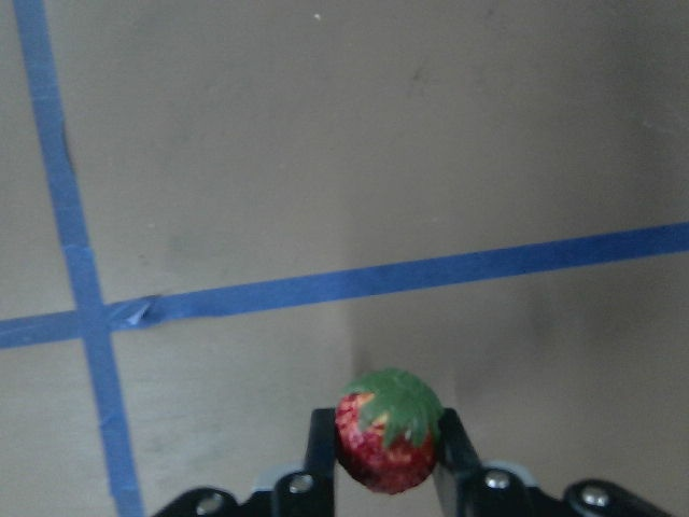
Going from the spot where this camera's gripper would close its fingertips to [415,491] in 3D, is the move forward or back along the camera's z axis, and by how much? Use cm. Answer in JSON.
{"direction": "forward", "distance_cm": 1.9}

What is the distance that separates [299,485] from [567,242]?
0.119m

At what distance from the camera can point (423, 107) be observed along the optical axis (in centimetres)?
16.7

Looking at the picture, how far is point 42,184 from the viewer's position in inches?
6.68

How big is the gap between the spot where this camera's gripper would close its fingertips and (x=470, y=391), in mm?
37

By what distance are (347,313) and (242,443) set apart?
59mm

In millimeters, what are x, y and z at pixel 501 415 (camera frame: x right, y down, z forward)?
(55, 55, 176)

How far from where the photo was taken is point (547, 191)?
16.9 centimetres

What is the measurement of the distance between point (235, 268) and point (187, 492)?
0.265 feet

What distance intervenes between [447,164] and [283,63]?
64 mm

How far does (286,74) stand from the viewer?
0.166m

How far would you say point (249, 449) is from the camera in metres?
0.178

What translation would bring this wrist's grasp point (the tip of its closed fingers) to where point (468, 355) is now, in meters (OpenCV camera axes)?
(0.031, -0.024, 0.014)

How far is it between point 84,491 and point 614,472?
7.48 inches

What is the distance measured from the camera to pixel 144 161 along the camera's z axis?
169mm

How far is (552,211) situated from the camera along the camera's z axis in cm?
17.0

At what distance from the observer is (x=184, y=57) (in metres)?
0.166

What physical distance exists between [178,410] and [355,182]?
10.1 cm

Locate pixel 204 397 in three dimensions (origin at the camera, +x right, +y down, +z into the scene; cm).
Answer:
(-5.0, 4.9, 17.6)

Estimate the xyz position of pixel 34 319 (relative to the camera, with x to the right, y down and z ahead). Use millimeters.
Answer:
(-108, 21, 174)

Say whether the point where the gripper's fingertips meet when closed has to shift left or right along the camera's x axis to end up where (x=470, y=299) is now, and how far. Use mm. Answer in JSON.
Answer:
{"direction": "right", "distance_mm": 31}

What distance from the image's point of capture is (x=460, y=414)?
0.176 meters
